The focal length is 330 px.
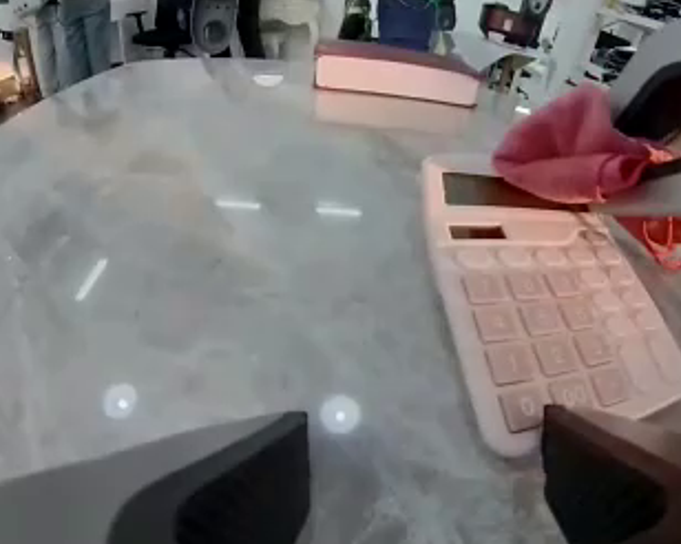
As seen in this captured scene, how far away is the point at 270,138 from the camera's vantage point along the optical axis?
0.884 feet

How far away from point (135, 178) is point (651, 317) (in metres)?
0.318

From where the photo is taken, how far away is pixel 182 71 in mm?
427

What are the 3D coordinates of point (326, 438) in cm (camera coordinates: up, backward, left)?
(-5.6, -10.8, 0.6)

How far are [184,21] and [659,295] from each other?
356.5 cm

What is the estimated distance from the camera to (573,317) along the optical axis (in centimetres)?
11.9

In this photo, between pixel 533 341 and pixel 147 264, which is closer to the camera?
pixel 533 341

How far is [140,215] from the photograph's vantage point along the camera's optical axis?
189 millimetres

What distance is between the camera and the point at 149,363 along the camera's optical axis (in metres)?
0.126

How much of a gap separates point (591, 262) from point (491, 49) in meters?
1.821

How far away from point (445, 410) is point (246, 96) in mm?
370

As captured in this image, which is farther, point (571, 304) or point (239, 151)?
point (239, 151)

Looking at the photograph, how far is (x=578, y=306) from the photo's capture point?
122 millimetres

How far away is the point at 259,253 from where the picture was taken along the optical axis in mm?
171

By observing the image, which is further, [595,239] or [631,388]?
[595,239]

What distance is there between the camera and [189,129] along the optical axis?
27.8cm

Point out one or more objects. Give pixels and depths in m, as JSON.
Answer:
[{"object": "calculator", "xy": [549, 310], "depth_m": 0.121}]

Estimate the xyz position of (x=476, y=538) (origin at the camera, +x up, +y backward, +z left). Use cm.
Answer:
(-8.4, -8.2, -3.7)
